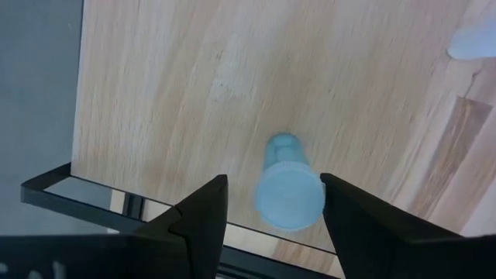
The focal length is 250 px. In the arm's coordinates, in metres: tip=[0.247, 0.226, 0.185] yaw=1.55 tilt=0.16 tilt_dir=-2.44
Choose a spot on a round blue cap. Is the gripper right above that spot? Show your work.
Round blue cap: at (288, 190)
Spot straight below the gripper: (273, 186)
Error right in the image: about 0.006 m
Error up in the image: about 0.006 m
Image right, in the arm's axes = (cos(yaw), sin(yaw)) = (cos(1.55), sin(1.55)) = (0.021, 1.000)
Image up, in the arm's axes = (-sin(yaw), cos(yaw)) = (-1.000, 0.021)
Move = error right * image right + error up * image up = 0.006 * (0.021, 1.000) + 0.006 * (-1.000, 0.021) = (-0.006, 0.006) m
New position = tip + move = (0.247, 0.226) + (-0.006, 0.006) = (0.241, 0.232) m
Distance to move = sqrt((-0.006)^2 + 0.006^2) = 0.008 m
Lined up (within 0.02 m)? 0.008 < 0.02, so yes
